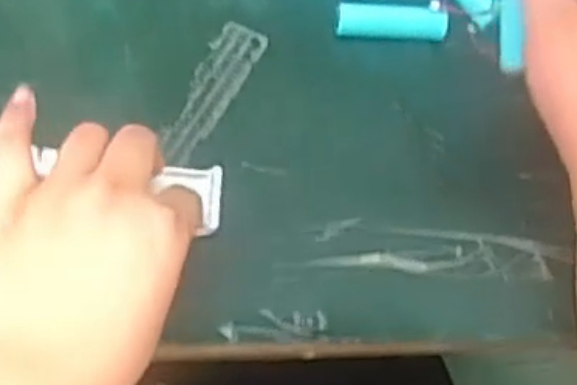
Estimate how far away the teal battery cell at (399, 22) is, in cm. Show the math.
Edge pixels: (335, 20), (449, 25)
Physical span ≈ 6.9 cm
Span in pixels = sqrt((449 - 335)^2 + (25 - 20)^2) = 114 px
Focal length ≈ 930 px
Distance from the camera = focal length * physical span / span in pixels = 930 * 6.9 / 114 = 56.3 cm
